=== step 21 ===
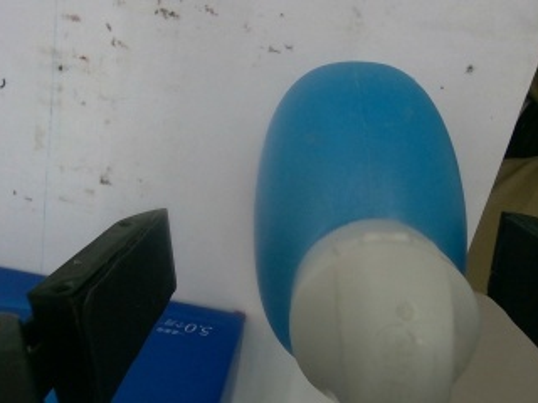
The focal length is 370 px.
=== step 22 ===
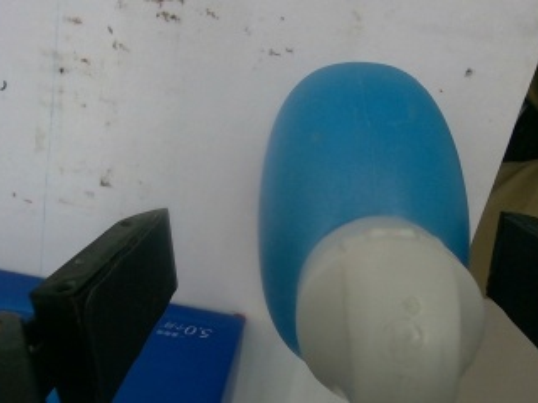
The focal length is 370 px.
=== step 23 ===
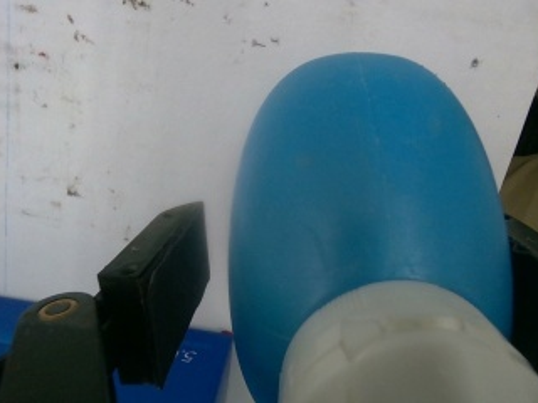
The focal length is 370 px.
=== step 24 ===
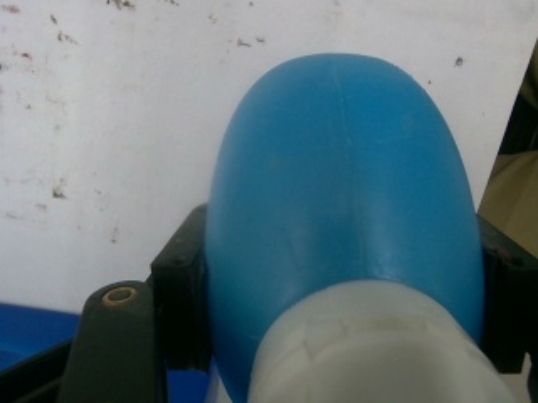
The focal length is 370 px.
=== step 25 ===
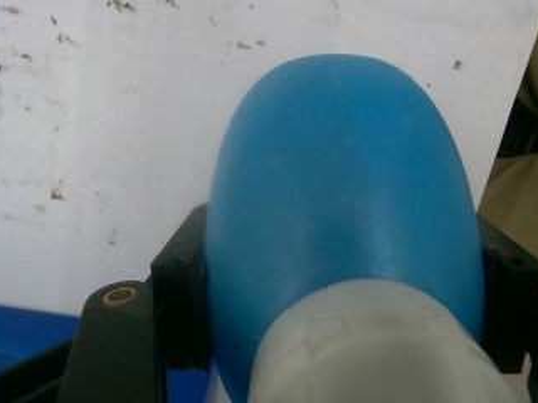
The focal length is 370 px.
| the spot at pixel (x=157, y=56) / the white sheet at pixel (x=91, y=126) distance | 5.7 centimeters. |
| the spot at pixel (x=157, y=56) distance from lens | 20.8 centimeters. |
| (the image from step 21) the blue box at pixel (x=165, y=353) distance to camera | 22.1 centimeters. |
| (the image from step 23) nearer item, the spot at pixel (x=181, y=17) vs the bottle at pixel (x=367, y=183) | The bottle at pixel (x=367, y=183). |
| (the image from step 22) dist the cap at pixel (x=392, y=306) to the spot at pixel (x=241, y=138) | 20.1 centimeters. |
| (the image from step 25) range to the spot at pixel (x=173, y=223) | 23.1 centimeters. |
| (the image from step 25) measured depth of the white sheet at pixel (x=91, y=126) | 22.0 centimeters. |
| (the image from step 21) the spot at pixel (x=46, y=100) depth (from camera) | 24.9 centimeters. |
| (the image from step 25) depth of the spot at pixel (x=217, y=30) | 20.3 centimeters. |
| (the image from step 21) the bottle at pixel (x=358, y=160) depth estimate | 7.5 centimeters. |
